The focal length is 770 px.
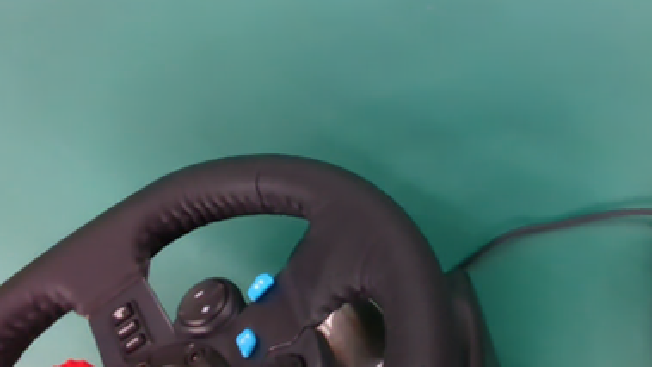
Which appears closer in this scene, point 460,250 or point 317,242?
point 317,242

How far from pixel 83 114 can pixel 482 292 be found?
27.4cm

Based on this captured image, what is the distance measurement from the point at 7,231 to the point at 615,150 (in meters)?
0.387

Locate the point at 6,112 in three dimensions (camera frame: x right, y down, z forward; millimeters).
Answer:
(-203, -45, 527)

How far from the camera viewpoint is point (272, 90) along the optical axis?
48.1 cm

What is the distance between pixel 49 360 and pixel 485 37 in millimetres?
354

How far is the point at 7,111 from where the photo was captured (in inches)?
20.73

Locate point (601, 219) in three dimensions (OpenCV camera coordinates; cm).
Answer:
(15.9, 2.1, 43.5)

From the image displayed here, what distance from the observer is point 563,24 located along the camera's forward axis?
43.3 centimetres

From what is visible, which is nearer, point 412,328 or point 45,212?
point 412,328

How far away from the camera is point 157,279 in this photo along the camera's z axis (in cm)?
51.3

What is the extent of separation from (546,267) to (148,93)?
266 millimetres

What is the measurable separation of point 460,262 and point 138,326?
0.191 meters

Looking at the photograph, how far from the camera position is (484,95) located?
44.8 centimetres

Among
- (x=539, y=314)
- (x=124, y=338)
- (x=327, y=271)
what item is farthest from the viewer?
(x=539, y=314)

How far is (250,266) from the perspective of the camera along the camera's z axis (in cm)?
49.6

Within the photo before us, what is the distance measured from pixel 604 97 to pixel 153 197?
0.823 feet

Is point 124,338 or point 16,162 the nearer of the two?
point 124,338

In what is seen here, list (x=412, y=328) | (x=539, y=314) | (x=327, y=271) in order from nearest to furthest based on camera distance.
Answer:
(x=412, y=328) < (x=327, y=271) < (x=539, y=314)

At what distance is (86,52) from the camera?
20.07 inches

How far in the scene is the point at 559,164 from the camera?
1.440 ft

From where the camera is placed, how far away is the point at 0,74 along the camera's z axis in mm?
526

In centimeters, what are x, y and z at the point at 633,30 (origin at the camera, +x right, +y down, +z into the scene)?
(17.2, -8.6, 42.3)
